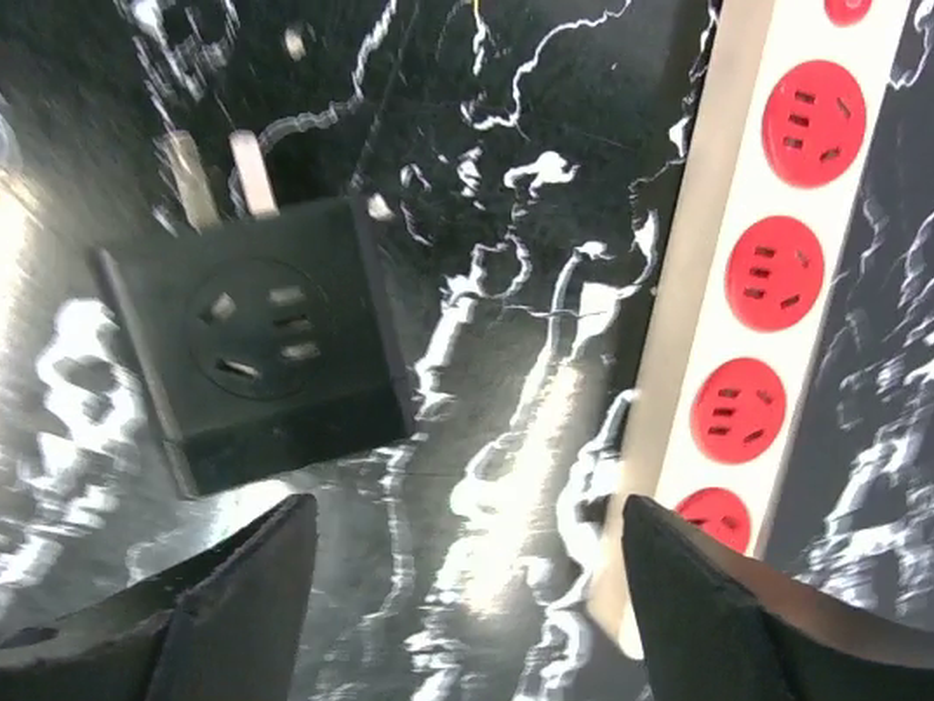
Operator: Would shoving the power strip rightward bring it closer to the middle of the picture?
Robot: No
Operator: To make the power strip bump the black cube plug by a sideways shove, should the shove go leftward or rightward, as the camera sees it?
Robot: Leftward
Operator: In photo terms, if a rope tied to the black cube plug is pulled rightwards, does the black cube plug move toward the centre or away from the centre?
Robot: Toward the centre
